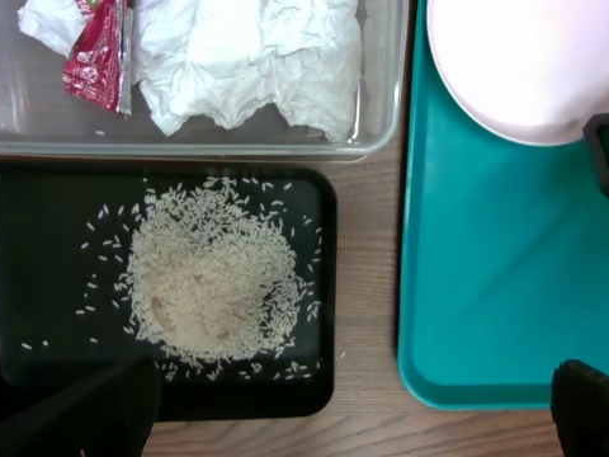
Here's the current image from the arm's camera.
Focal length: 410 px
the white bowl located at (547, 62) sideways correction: Right 15.1 centimetres
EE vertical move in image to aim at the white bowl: Up
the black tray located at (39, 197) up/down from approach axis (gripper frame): Down 4.0 centimetres
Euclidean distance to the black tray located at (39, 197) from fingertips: 32.0 centimetres
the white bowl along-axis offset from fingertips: 28.1 centimetres
